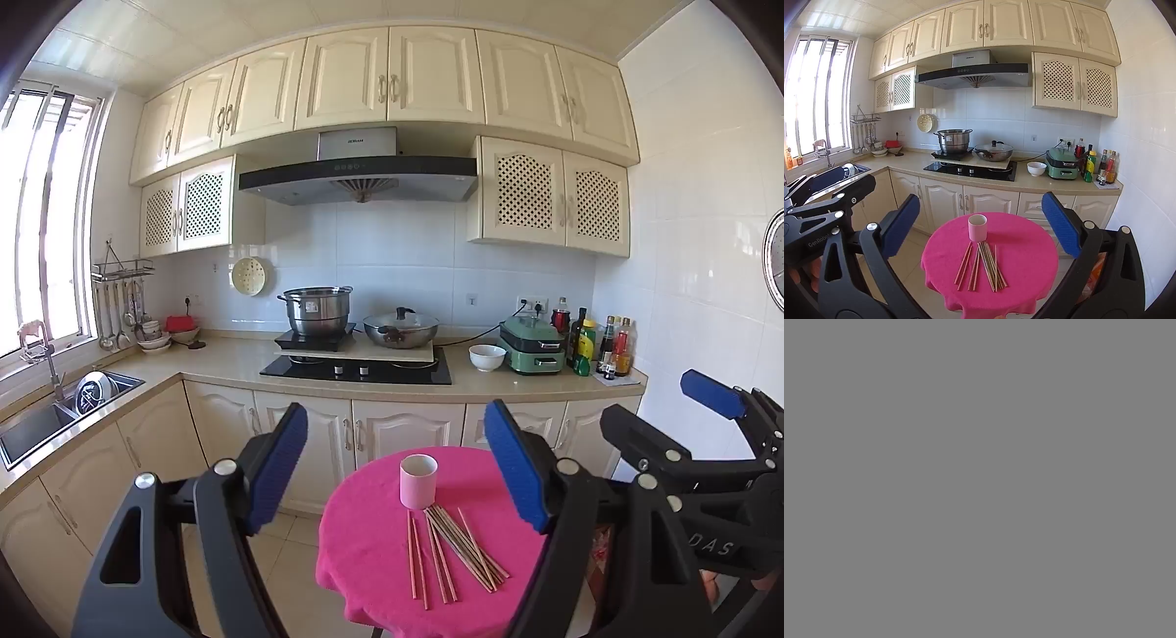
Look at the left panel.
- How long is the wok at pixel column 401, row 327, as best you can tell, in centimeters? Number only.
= 30
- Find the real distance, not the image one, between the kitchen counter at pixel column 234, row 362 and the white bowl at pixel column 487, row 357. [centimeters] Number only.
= 110
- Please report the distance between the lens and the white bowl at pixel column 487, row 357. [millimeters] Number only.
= 1154
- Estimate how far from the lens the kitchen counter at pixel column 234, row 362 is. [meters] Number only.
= 1.25
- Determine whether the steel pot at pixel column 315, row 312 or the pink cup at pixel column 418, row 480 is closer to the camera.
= pink cup
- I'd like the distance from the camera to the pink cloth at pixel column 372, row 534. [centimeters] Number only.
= 52
